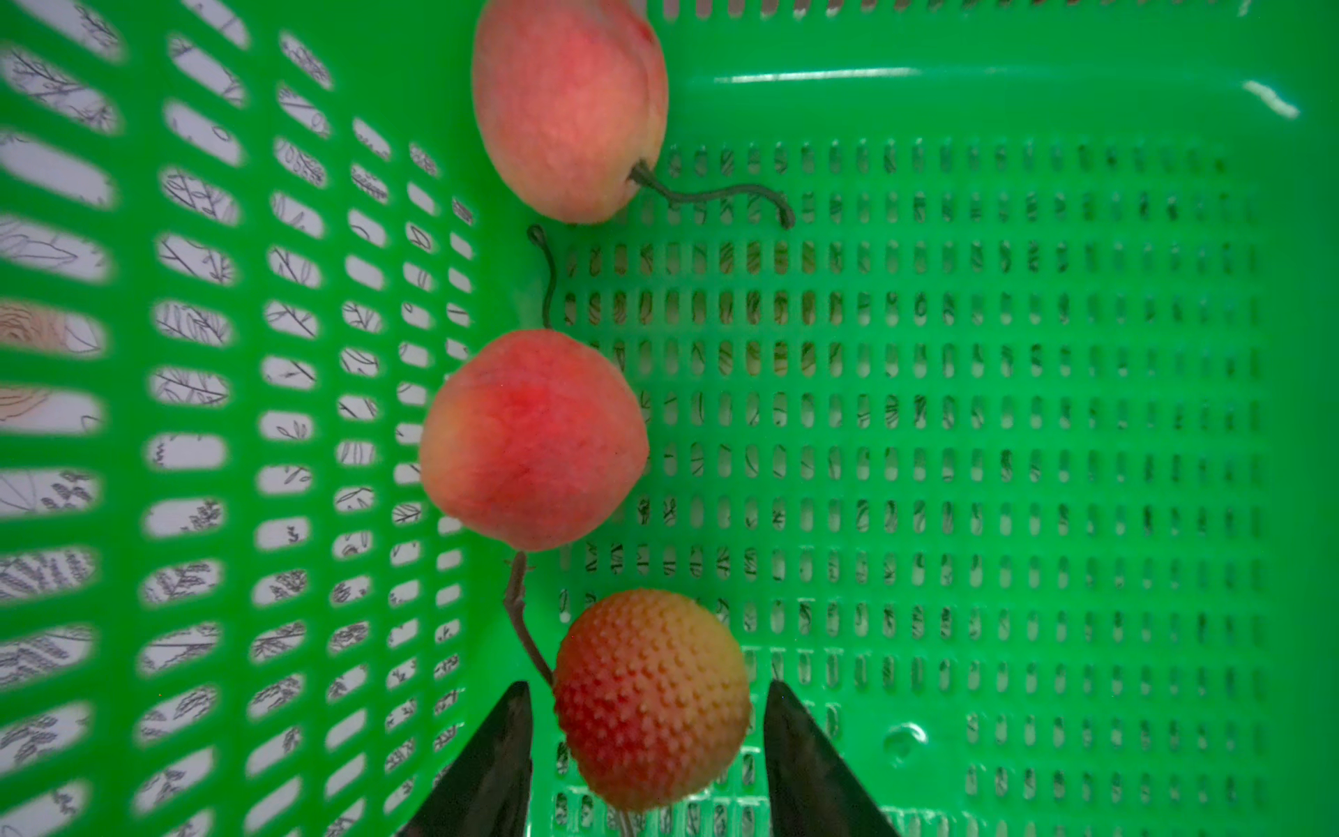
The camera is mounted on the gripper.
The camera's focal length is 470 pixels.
I'm curious how wide the bumpy red-yellow fruit is. (Unit: mm) Answer in JSON. -> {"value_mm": 37}
Does the bumpy red-yellow fruit or the green basket sit farther from the camera? Answer in JSON. -> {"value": "green basket"}
